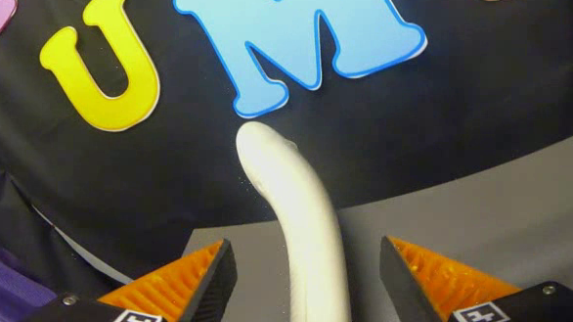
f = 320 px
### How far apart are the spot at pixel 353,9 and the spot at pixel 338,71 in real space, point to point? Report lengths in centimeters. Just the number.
11.8

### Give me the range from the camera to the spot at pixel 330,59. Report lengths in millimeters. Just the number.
477

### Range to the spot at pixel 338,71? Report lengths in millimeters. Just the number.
488

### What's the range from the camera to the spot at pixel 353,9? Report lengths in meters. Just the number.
0.422

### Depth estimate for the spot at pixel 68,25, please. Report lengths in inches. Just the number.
20.2

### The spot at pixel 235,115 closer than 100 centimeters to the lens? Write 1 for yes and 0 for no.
1

